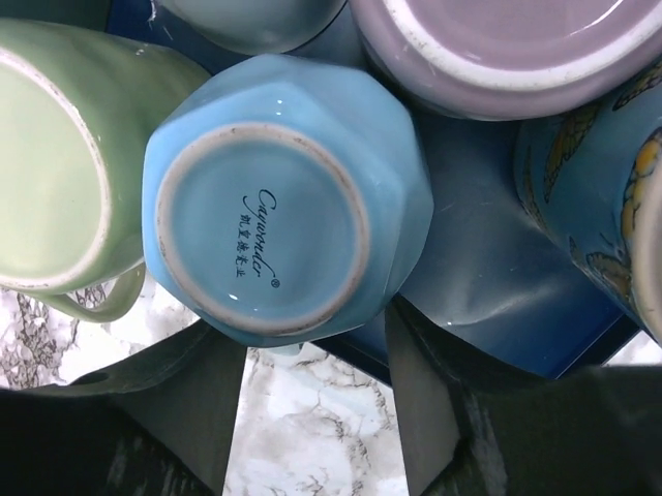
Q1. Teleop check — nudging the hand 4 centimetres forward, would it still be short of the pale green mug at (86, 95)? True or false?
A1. false

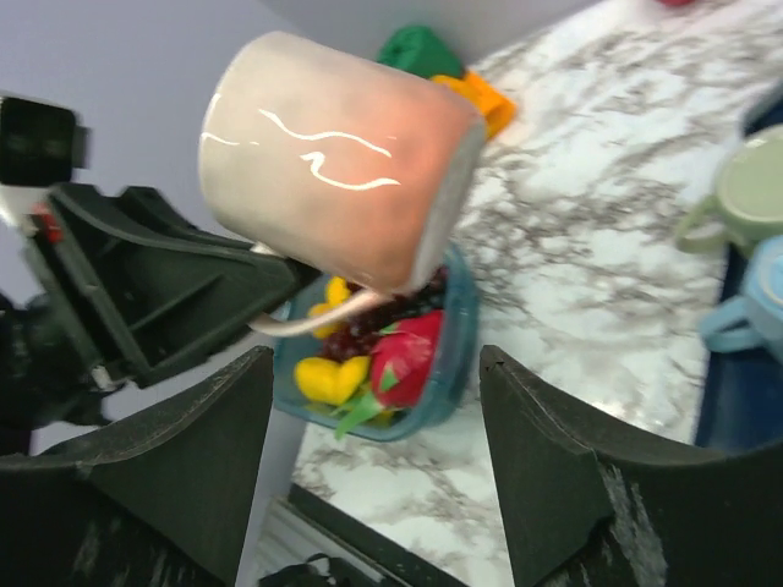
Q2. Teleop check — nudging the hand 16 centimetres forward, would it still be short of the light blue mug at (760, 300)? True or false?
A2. false

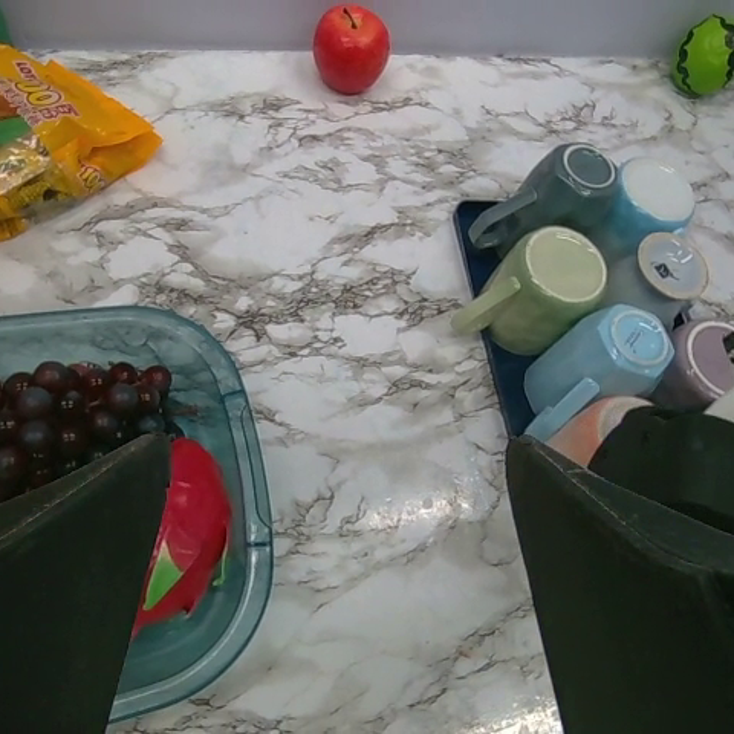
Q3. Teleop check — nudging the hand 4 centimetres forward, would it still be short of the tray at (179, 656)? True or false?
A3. false

